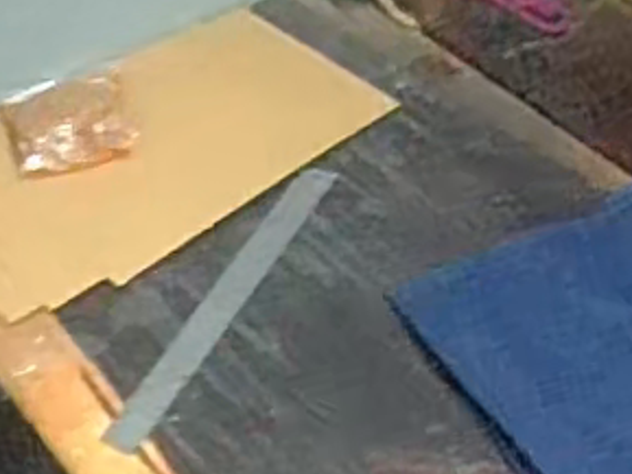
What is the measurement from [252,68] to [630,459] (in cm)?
49.3

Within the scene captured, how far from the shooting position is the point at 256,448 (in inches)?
33.66

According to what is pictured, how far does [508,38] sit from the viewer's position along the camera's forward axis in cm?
112.0

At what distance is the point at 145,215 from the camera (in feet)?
3.31

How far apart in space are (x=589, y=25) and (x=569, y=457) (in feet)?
1.23

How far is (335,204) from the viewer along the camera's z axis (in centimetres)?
103.2

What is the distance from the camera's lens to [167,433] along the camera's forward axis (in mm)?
855

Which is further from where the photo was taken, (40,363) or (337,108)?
(337,108)

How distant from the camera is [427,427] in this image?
2.874 feet

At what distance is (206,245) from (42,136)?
176 mm

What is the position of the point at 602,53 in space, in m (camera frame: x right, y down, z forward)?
(0.234, -0.151, 1.025)

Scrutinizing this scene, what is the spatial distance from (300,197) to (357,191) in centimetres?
5.0

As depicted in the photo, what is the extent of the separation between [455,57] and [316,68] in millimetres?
145

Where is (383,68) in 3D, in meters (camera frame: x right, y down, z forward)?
(0.064, -0.160, 1.171)

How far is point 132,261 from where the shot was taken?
971 mm

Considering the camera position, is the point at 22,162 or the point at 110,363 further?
the point at 22,162

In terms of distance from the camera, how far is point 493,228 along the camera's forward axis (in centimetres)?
99.9

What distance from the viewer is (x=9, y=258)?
3.176 ft

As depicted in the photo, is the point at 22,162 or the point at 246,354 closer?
the point at 246,354

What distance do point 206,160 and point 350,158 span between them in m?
0.13

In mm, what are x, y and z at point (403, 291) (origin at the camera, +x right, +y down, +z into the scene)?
(67, 42, 958)
